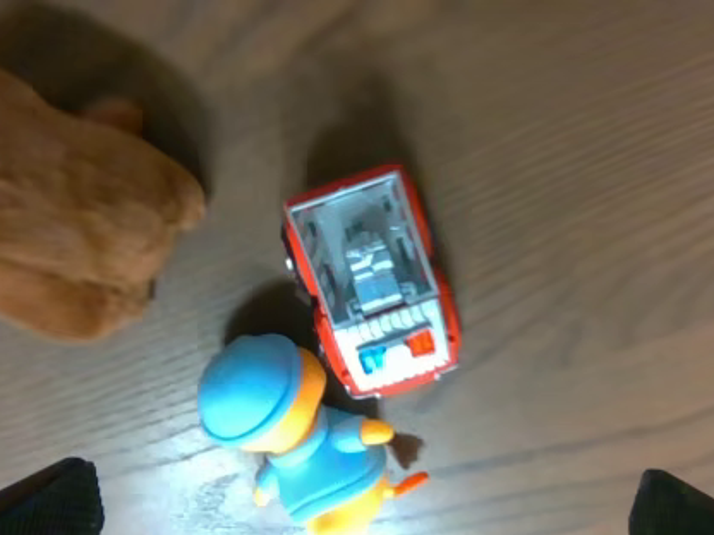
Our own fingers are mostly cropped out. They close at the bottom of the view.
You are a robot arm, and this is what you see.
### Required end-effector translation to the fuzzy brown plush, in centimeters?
Left 10.2 centimetres, up 2.8 centimetres, forward 10.0 centimetres.

